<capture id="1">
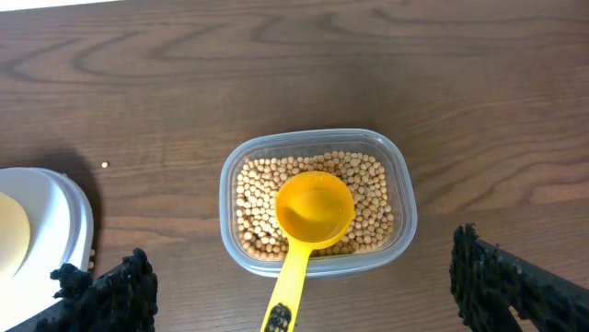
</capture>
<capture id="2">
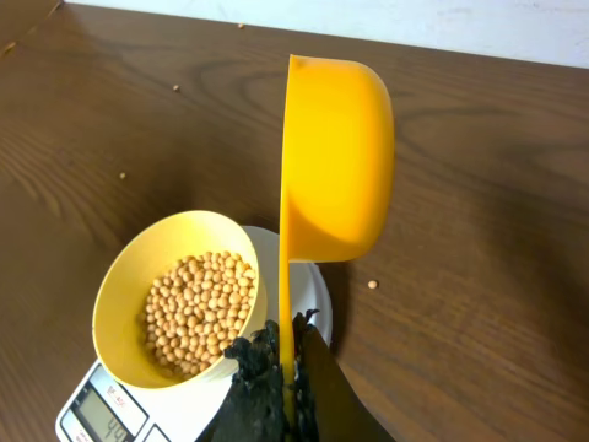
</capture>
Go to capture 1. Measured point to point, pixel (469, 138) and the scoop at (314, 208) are 216 millimetres apart.
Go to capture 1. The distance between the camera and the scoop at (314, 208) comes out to 255 millimetres.
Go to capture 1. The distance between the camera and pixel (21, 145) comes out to 350 millimetres.
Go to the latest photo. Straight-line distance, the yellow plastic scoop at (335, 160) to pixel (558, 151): 290 millimetres.
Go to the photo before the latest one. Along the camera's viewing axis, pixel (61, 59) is 393 millimetres out.
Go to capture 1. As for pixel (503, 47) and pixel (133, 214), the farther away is pixel (503, 47).
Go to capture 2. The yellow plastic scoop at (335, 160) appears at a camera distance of 104 millimetres.
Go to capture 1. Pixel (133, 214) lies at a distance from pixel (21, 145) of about 171 millimetres.
